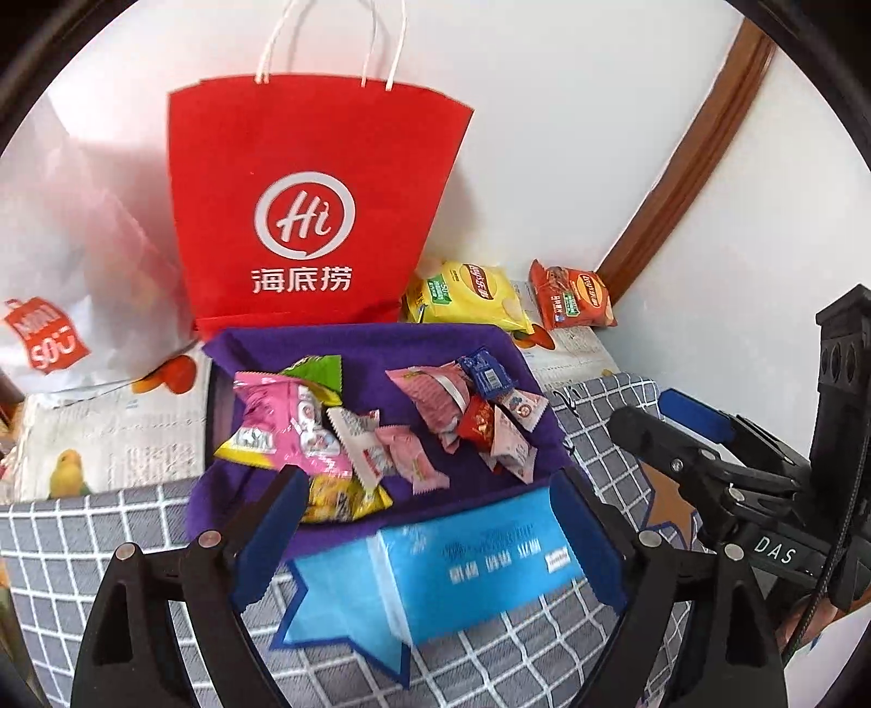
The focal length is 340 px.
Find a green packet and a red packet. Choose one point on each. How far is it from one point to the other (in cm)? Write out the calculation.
Green packet: pixel (321, 373), depth ≈ 27.1 cm
Red packet: pixel (475, 425), depth ≈ 31.1 cm
Gap in the image plane ≈ 14.1 cm
Depth gap = 31.1 - 27.1 = 4.0 cm
Straight-line distance = sqrt(gap in the image plane^2 + depth gap^2) = sqrt(14.1^2 + 4.0^2) = 14.7 cm
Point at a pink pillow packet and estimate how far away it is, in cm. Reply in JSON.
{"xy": [436, 395], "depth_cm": 30.5}
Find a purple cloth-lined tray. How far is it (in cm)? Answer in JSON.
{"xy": [381, 341], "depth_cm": 36.2}
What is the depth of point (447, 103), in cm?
18.5
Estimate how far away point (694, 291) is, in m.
0.454
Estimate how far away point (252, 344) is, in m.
0.303
